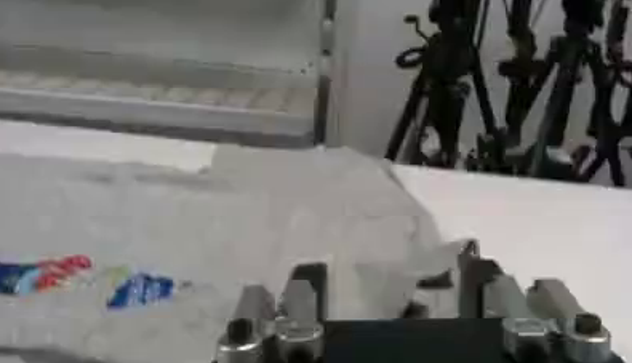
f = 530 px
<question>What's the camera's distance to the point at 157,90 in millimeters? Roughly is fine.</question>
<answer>1068 mm</answer>
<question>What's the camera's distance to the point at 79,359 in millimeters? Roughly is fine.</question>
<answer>256 mm</answer>
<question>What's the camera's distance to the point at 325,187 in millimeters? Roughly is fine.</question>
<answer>477 mm</answer>
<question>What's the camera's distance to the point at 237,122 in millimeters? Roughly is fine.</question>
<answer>948 mm</answer>
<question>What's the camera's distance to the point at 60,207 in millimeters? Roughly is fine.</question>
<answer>422 mm</answer>
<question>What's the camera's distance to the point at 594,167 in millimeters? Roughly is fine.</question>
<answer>1166 mm</answer>
